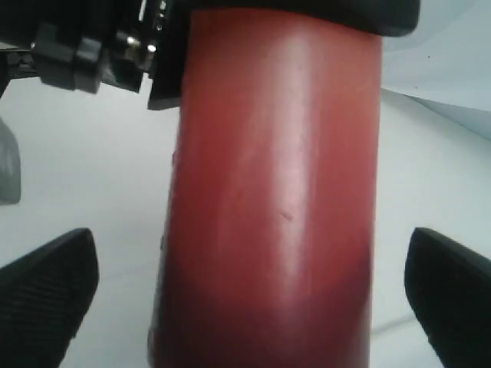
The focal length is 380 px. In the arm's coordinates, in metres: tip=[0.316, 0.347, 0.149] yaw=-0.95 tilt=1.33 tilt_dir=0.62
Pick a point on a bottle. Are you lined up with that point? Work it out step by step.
Bottle: at (275, 199)
Spot straight below the gripper: (250, 274)
Gap right in the picture: about 0.005 m
Gap up in the picture: about -0.011 m, ignoring height (the point only appears above the landing spot because of the viewpoint)
Picture right, in the arm's axes = (cos(yaw), sin(yaw)) = (cos(-0.95), sin(-0.95)) = (0.582, -0.813)
Picture up, in the arm's axes = (-sin(yaw), cos(yaw)) = (0.813, 0.582)
Move = gap right * picture right + gap up * picture up = 0.005 * (0.582, -0.813) + (-0.011) * (0.813, 0.582) = (-0.006, -0.010) m
New position = tip + move = (0.316, 0.347) + (-0.006, -0.010) = (0.310, 0.337) m
Length of the move = sqrt((-0.006)^2 + (-0.010)^2) = 0.012 m
Lined up (within 0.02 m)? 0.012 < 0.02, so yes
